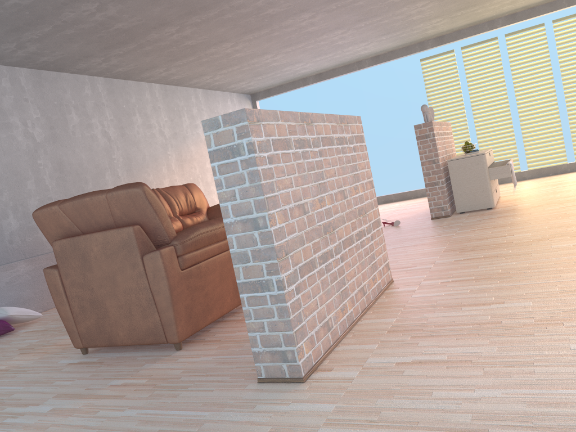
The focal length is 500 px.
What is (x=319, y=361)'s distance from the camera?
2048 mm

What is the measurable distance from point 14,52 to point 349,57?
194 inches

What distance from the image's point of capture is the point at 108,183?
6.01m

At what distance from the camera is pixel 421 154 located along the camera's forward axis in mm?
5465

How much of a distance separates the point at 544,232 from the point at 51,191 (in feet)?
15.4

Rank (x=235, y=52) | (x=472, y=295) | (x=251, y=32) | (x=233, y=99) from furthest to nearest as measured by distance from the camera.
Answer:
(x=233, y=99) → (x=235, y=52) → (x=251, y=32) → (x=472, y=295)

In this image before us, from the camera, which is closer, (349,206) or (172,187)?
(349,206)

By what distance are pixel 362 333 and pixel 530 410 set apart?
97 cm

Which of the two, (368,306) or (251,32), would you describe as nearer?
(368,306)

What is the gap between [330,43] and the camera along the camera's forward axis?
22.6 feet

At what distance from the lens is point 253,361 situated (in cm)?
225

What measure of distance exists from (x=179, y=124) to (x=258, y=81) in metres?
1.76

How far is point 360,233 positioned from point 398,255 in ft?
4.23

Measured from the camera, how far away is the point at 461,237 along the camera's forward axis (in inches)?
163

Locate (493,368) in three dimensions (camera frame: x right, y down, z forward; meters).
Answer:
(0.70, 0.52, 1.69)

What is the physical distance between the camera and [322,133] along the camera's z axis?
2474 millimetres

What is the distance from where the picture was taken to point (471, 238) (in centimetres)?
399

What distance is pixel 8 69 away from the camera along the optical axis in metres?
5.06

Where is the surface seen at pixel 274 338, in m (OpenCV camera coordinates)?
(-0.05, 0.47, 1.93)

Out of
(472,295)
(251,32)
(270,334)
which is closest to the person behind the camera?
(270,334)

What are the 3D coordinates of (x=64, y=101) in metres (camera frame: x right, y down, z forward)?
(-2.52, -1.29, 5.63)

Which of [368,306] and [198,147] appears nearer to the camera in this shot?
[368,306]

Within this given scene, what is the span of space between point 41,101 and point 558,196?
560 centimetres
